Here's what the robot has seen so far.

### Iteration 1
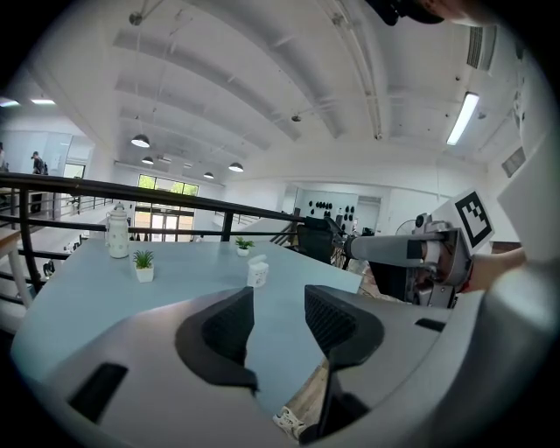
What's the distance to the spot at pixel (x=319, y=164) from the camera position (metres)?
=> 3.78

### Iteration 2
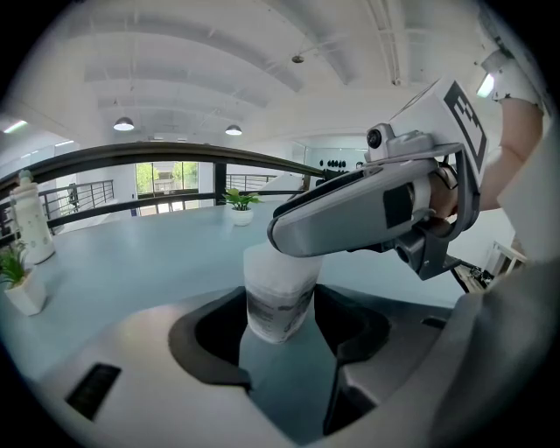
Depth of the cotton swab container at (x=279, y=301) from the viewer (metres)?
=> 0.07
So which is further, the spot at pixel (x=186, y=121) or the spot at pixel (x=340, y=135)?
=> spot at pixel (x=186, y=121)
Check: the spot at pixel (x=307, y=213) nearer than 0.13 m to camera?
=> Yes
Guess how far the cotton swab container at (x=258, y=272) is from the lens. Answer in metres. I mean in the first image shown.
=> 0.42

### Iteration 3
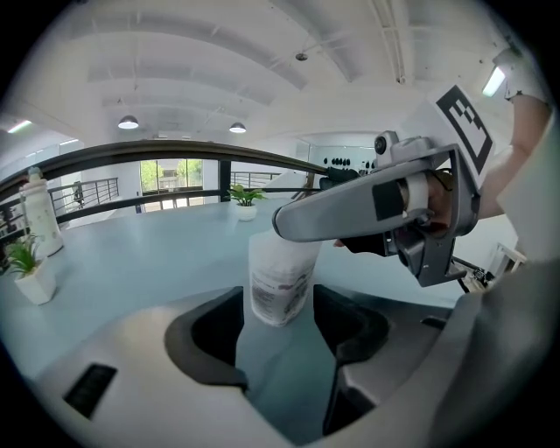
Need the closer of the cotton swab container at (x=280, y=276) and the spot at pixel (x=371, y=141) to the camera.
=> cotton swab container at (x=280, y=276)
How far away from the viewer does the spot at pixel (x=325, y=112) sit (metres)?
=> 2.81
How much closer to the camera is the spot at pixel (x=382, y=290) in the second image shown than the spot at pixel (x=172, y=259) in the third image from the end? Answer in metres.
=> 0.29

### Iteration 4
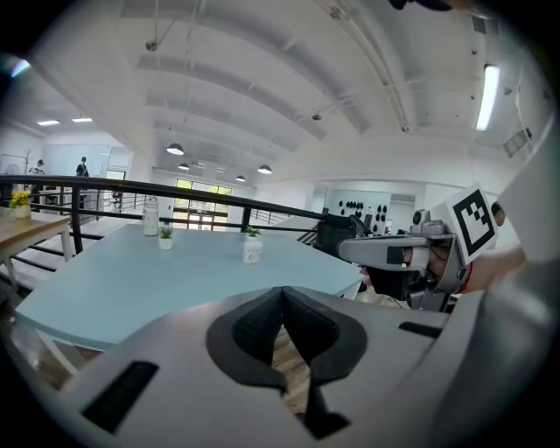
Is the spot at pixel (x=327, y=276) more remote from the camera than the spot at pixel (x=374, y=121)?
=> No
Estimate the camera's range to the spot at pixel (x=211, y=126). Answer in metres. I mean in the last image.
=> 3.80
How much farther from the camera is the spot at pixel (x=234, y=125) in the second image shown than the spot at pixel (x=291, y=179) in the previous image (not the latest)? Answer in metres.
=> 0.60
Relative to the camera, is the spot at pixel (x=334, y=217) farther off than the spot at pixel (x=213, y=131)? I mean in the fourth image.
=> No
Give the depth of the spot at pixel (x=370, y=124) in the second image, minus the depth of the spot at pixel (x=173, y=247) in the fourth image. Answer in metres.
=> 1.78
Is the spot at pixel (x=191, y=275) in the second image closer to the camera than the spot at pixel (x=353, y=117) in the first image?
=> Yes
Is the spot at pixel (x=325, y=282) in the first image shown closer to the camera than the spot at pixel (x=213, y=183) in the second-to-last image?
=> Yes
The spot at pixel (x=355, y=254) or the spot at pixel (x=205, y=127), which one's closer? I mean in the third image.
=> spot at pixel (x=355, y=254)
